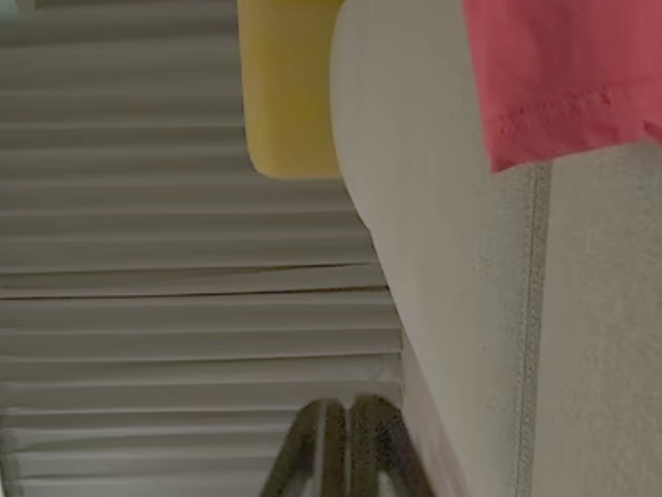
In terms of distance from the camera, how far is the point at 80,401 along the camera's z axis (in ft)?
12.855

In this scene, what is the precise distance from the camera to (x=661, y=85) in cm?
18.2

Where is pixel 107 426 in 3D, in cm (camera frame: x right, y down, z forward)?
(-109.3, 87.0, 395.3)

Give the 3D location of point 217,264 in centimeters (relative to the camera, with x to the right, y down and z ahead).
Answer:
(-51.7, 7.8, 378.8)

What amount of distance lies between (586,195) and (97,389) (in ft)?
12.642

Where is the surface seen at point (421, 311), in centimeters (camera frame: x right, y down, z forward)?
(9.1, 6.4, 82.9)

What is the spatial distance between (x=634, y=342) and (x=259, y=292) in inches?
141.35

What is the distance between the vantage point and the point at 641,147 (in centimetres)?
26.6

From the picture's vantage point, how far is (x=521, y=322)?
584 mm

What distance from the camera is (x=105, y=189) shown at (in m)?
3.696

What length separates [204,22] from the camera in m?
3.556

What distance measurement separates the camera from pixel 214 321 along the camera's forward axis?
3.847 meters

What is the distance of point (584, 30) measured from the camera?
0.232 meters

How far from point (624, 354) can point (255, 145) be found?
105.82 inches

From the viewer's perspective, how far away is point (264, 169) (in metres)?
2.913

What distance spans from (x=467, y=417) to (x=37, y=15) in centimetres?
333.1
